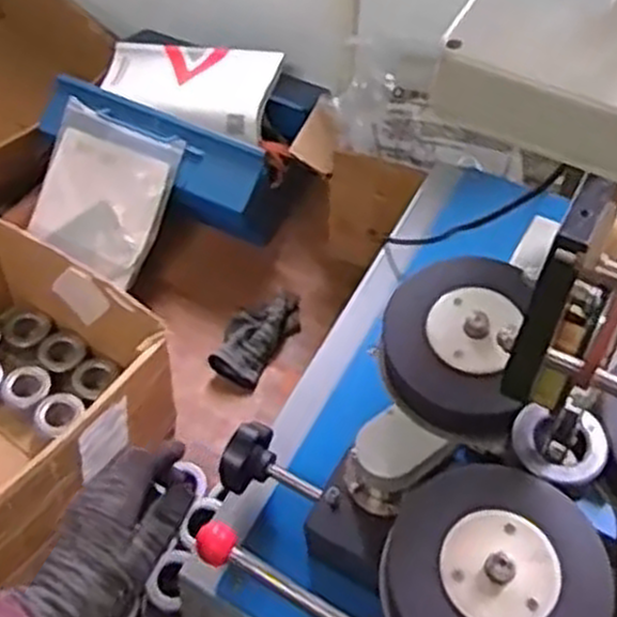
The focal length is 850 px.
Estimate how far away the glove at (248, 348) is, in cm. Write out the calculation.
Edges: (290, 294), (223, 380)
Physical size ≈ 14.8 cm
Size in pixels = √((290 - 223)² + (380 - 294)²) = 109 px
Depth = focal length × physical size / size in pixels = 850 × 14.8 / 109 = 115.4 cm
